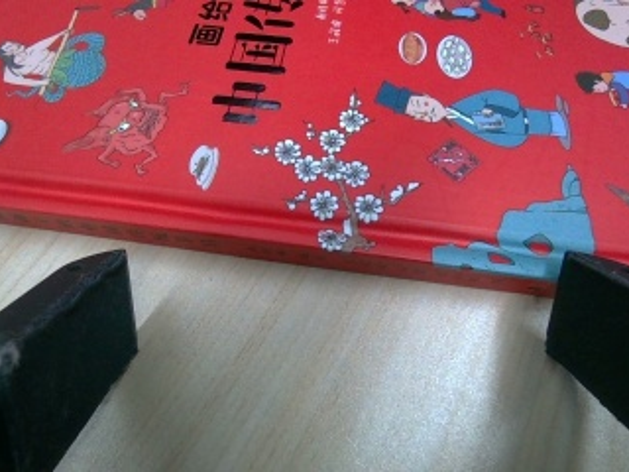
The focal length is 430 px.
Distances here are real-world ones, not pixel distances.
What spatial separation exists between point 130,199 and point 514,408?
0.094 meters

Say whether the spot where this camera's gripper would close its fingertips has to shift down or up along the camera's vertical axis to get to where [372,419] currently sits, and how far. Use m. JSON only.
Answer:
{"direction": "down", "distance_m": 0.031}

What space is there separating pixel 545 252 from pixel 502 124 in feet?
0.109

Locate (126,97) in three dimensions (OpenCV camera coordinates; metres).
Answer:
(-0.047, -0.034, 0.104)

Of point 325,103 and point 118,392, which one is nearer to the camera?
point 118,392

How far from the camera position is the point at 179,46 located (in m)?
0.121

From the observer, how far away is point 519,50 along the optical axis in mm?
113

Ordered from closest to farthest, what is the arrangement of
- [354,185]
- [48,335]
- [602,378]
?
[48,335], [602,378], [354,185]

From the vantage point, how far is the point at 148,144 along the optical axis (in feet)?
0.320

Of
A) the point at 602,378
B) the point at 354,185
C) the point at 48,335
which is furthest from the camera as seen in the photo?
the point at 354,185

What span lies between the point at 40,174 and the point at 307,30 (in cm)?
8.2

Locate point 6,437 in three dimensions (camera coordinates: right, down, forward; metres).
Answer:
(-0.035, 0.023, 0.047)

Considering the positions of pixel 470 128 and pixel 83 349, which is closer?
pixel 83 349

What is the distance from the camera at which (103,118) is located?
0.330ft

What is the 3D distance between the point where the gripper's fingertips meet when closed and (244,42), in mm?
69

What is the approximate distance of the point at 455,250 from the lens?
0.285ft

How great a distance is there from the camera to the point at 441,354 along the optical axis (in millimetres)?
93

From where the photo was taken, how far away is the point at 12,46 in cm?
12.0

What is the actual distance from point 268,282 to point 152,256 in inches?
1.15

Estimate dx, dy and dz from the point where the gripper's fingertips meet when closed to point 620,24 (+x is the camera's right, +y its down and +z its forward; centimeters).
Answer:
(7.8, -6.5, 0.8)

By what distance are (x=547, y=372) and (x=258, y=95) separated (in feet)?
0.313

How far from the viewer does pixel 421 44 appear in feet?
0.376

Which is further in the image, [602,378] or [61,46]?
[61,46]

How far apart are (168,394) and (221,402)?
0.037 feet

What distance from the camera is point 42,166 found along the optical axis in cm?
10.2

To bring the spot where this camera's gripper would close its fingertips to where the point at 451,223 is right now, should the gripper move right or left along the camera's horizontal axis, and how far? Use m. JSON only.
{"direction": "right", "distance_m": 0.021}

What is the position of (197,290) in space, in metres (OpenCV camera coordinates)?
(-0.027, 0.013, 0.099)
